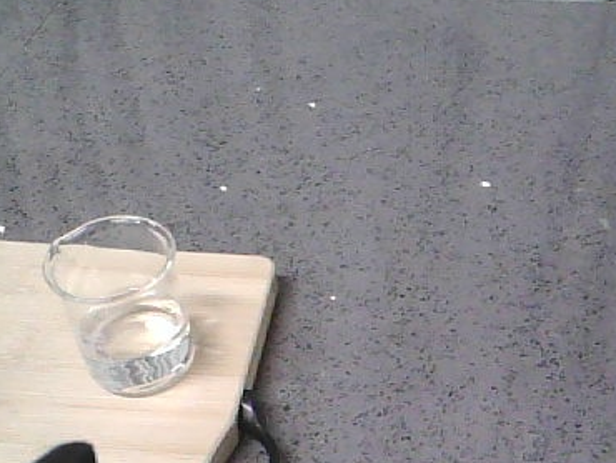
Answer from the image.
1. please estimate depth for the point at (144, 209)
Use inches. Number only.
18.6
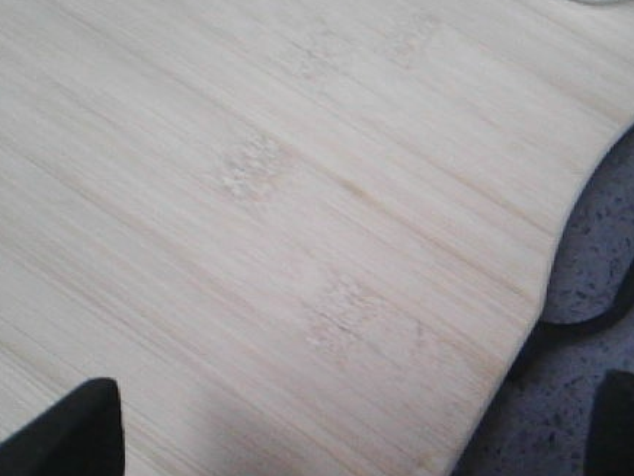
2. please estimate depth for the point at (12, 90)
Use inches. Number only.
7.7
